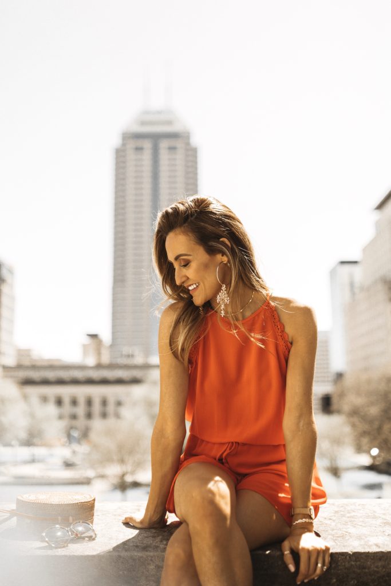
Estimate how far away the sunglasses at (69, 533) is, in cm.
136.0
